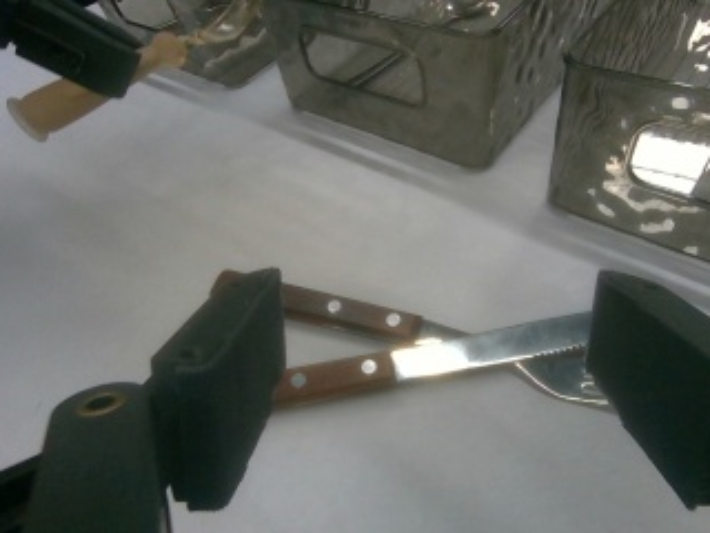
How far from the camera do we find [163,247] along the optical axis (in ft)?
0.865

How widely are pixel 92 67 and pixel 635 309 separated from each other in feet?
0.737

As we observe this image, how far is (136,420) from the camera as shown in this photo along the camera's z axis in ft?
0.208

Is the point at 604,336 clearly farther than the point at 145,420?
Yes

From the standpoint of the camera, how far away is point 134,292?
246mm

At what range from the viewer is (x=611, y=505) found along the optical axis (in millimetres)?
149

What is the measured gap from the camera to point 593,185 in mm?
207

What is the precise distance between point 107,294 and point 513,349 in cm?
19.6

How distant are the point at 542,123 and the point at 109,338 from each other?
0.256 m

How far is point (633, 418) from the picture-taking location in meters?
0.084

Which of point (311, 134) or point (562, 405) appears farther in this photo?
point (311, 134)

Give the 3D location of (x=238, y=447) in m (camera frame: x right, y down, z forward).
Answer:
(-0.018, 0.028, 0.076)

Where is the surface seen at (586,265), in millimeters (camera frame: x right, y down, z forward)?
(104, 0, 209)

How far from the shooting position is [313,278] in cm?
23.2

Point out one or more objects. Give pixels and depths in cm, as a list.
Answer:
- crossed knife (478, 352): 18.4 cm

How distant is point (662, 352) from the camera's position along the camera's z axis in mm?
75

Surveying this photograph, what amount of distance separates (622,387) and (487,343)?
0.099 metres

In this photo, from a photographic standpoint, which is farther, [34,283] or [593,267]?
[34,283]
